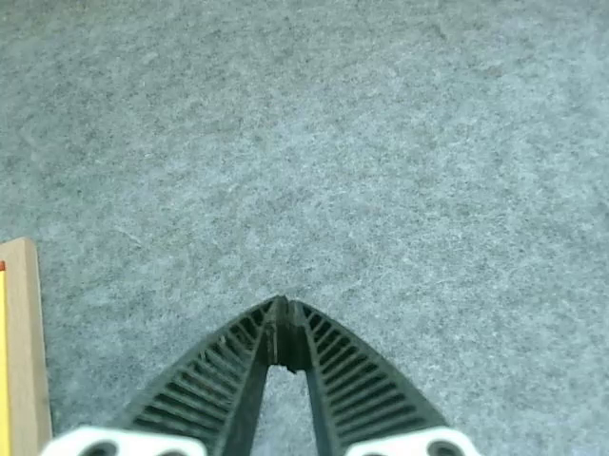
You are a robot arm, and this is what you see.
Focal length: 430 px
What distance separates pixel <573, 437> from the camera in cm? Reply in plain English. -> 14.5 centimeters, roughly.
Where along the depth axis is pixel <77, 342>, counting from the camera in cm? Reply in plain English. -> I'd say 18.0 centimeters.
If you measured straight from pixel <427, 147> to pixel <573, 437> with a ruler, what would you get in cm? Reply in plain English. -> Straight line: 13.1 centimeters.
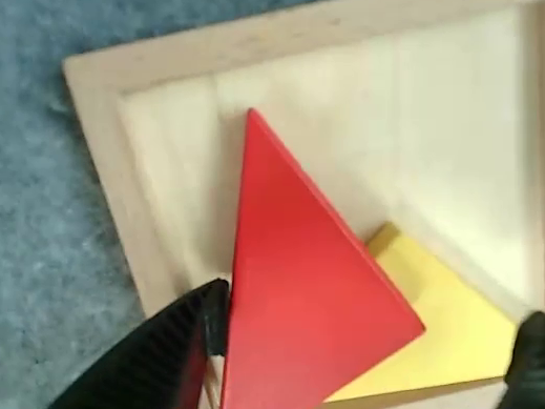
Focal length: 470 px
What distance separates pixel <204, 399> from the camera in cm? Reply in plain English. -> 13.2 centimeters, roughly.
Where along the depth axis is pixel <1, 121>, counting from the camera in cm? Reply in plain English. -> I'd say 11.0 centimeters.
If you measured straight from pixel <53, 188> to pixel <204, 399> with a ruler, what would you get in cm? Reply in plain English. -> Straight line: 7.0 centimeters.
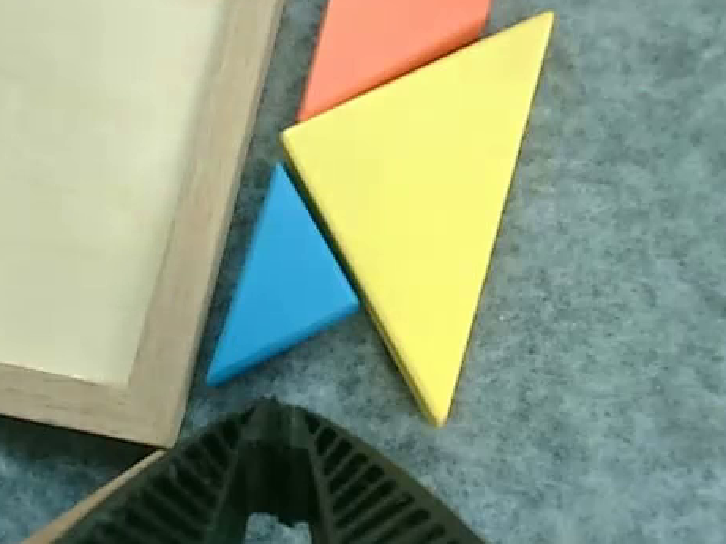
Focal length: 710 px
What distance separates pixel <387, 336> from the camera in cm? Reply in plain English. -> 14.0 centimeters, roughly.
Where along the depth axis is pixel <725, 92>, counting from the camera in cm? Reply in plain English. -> I'd say 16.8 centimeters.
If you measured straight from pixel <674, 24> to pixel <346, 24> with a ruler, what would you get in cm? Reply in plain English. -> Straight line: 7.8 centimeters.
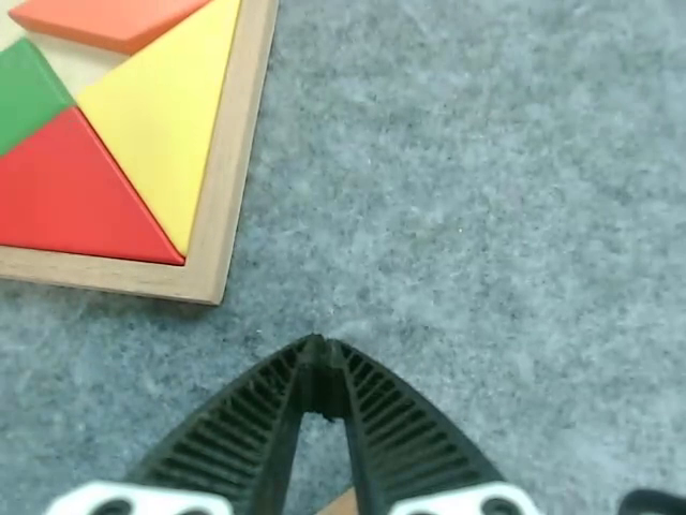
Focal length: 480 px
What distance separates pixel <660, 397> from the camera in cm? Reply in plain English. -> 13.2 centimeters, roughly.
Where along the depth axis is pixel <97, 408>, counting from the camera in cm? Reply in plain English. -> I'd say 14.4 centimeters.
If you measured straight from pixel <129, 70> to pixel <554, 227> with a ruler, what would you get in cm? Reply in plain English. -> Straight line: 14.4 centimeters.
